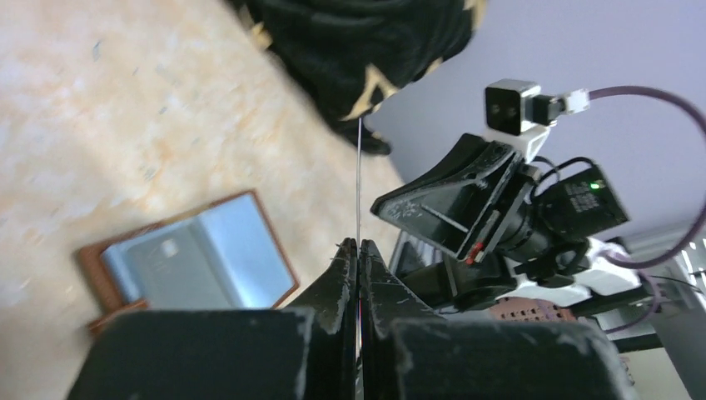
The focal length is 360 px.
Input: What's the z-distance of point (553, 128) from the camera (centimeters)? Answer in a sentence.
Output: Point (553, 128) has a depth from the camera of 68.4cm.
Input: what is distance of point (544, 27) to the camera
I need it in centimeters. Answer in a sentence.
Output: Point (544, 27) lies at roughly 60.3cm from the camera.
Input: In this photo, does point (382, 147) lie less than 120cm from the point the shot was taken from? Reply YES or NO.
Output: YES
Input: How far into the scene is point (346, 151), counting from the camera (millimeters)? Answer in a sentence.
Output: The distance from the camera to point (346, 151) is 552mm.
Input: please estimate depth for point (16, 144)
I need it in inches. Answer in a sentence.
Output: The camera sees point (16, 144) at a depth of 7.9in.
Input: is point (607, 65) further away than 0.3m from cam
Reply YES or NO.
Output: YES
